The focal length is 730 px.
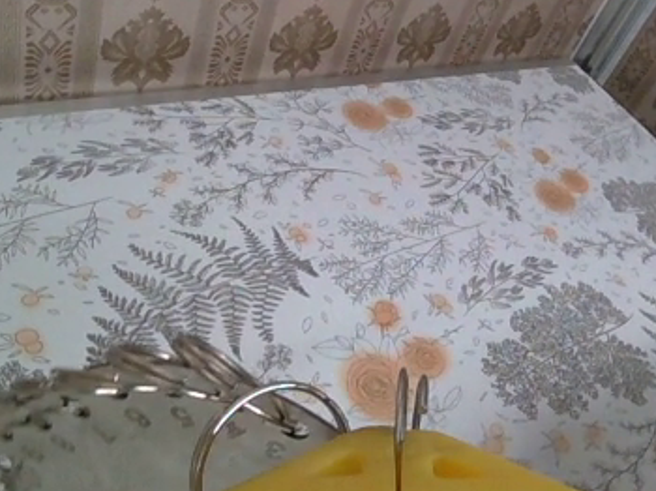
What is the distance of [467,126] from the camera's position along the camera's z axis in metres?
0.663

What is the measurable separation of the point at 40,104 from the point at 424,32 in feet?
1.195

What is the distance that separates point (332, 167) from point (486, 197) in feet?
0.440

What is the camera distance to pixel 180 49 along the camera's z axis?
577 mm

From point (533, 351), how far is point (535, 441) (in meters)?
0.070

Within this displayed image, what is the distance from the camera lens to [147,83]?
58.6 centimetres

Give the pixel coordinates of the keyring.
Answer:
(79, 394)

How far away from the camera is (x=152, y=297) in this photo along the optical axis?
0.438m

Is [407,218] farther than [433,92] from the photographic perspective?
No

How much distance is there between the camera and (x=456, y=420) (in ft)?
1.450

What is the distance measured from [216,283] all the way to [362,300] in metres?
0.096

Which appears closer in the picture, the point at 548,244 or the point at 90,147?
the point at 90,147

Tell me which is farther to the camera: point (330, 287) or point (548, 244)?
point (548, 244)

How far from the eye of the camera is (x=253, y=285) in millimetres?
466

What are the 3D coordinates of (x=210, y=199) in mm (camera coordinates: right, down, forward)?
(-79, -32, 506)

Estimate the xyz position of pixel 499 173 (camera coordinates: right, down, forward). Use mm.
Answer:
(151, -63, 629)

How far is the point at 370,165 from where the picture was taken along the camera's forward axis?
0.582 meters

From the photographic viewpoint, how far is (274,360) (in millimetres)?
433
